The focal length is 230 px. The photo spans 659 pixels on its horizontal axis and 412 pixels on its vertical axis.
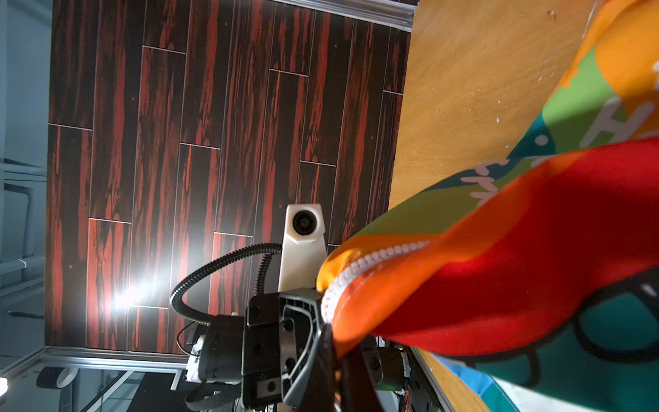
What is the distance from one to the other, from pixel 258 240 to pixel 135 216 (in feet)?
1.142

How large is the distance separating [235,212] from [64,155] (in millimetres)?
475

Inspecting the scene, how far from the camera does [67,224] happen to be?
642mm

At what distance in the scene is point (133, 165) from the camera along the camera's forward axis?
0.644m

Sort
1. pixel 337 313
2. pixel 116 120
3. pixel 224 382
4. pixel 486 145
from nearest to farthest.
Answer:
pixel 337 313
pixel 224 382
pixel 486 145
pixel 116 120

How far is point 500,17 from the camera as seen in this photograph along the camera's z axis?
29.2 cm

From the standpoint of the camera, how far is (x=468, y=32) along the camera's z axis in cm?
35.8

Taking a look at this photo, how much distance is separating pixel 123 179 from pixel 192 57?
1.223 feet

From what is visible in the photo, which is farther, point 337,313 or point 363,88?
point 363,88

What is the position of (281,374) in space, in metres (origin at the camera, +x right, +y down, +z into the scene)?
(-0.036, 0.107, 0.154)

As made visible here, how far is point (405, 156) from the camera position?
56.0 centimetres

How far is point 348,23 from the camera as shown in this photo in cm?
67.2

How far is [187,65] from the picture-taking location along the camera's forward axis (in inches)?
25.17

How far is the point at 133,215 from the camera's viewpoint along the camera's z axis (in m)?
0.654

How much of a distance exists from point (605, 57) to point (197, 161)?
0.766 m

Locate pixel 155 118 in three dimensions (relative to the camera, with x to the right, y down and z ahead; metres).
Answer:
(-0.504, -0.221, 0.641)

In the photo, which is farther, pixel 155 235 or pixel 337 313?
pixel 155 235
